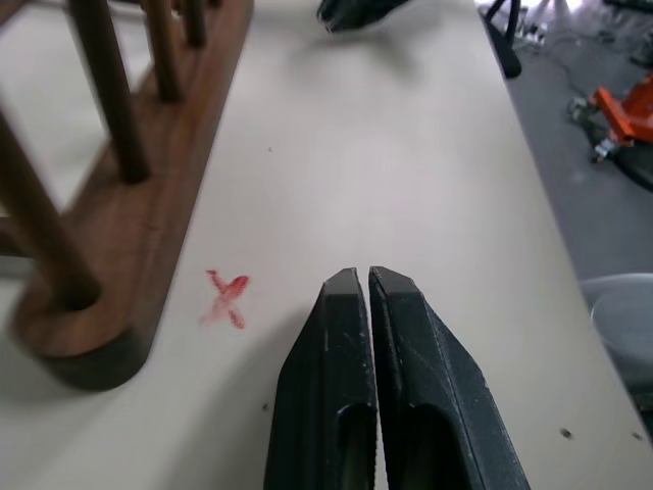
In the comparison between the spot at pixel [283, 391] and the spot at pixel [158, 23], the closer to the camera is the spot at pixel [283, 391].
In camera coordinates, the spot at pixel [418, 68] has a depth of 214 mm.
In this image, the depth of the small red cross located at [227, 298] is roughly 109 mm.
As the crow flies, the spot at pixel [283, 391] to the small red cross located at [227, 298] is 48 mm.
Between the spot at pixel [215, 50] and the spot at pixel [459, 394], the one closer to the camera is the spot at pixel [459, 394].
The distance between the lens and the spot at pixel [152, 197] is 104 mm.
